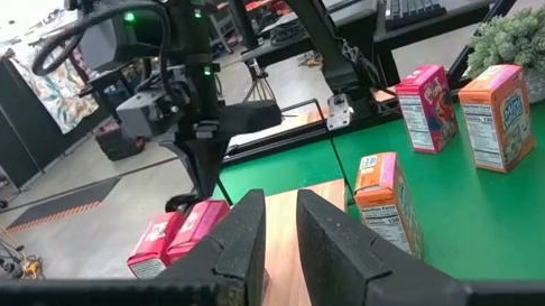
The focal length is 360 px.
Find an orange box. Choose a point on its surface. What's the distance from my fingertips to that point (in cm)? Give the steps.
Where the fingertips would meet: pixel (281, 204), depth ~ 11.0 cm
Orange box: pixel (492, 98), depth ~ 43.6 cm
Forward = object depth - fingertip depth = 43.6 - 11.0 = 32.6 cm
Right of the fingertips ~ 28.6 cm
Down from the fingertips ~ -7.1 cm
Distance = sqrt(forward**2 + right**2 + down**2) = sqrt(32.6**2 + 28.6**2 + (-7.1)**2) = 43.9 cm
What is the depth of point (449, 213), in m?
0.46
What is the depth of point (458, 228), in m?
0.44
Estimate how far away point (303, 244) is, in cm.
9.5
